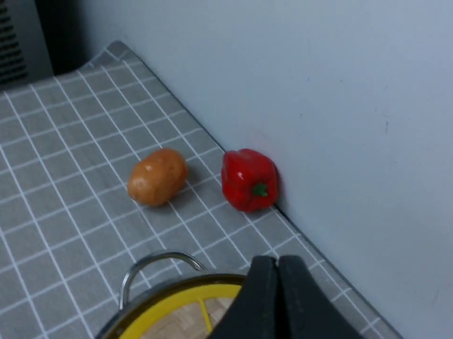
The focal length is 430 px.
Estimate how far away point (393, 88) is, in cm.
37.4
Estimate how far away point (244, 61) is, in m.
0.527
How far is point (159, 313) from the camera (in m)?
0.397
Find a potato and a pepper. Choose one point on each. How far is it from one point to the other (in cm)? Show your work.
Potato: pixel (160, 173), depth ≈ 54.1 cm
Pepper: pixel (250, 180), depth ≈ 54.8 cm
Offset across the image ≈ 11.4 cm
Depth offset = 54.8 - 54.1 = 0.7 cm
Straight-line distance = √(offset across the image² + depth offset²) = √(11.4² + 0.7²) = 11.4 cm
